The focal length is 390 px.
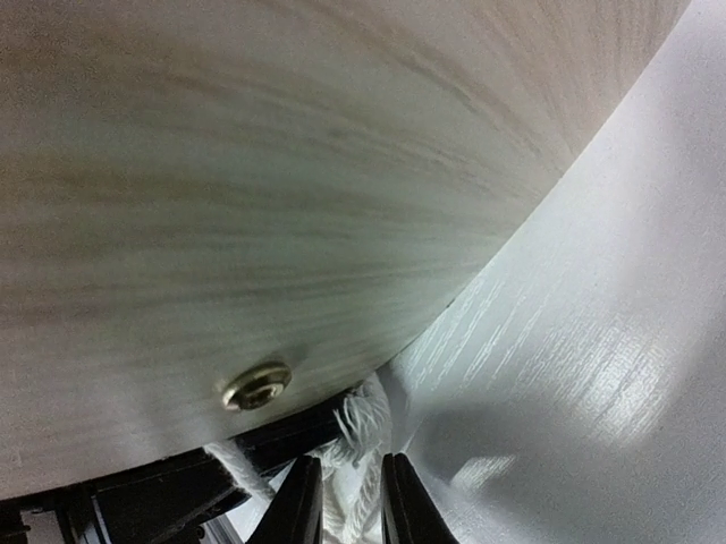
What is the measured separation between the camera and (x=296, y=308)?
57 millimetres

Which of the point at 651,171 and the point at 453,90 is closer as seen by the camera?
the point at 453,90

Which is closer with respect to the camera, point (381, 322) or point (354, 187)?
point (354, 187)

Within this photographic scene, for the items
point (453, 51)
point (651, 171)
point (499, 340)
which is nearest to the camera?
point (453, 51)

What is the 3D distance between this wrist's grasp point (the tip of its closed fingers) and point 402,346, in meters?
0.036

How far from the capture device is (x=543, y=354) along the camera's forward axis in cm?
7.6

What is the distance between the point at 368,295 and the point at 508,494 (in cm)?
6.2

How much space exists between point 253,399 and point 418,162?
0.055m

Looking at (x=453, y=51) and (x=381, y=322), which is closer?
(x=453, y=51)

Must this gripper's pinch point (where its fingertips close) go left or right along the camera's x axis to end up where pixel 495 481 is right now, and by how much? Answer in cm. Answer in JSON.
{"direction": "right", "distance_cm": 3.5}

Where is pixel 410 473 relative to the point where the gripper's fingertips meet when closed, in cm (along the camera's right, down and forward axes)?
(1.3, -0.7, -1.3)

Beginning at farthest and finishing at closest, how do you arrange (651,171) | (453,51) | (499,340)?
(499,340)
(651,171)
(453,51)

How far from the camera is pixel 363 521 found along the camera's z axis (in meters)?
0.107

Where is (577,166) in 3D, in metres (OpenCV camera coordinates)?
(0.047, -0.023, 0.071)

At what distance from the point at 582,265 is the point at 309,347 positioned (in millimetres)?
57

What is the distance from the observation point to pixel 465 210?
0.062 metres

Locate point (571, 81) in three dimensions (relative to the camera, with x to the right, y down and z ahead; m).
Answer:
(0.034, -0.030, 0.050)

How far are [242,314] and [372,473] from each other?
79 millimetres

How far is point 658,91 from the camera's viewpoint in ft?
0.187

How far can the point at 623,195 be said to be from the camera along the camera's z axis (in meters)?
0.065

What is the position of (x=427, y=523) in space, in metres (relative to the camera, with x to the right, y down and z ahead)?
(0.014, 0.047, 0.062)

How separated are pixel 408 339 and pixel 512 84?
0.068 metres

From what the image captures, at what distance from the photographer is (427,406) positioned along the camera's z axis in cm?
9.6

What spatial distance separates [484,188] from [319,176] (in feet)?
0.108

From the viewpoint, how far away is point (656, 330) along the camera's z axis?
5.9 cm

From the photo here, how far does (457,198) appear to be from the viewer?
0.191 feet
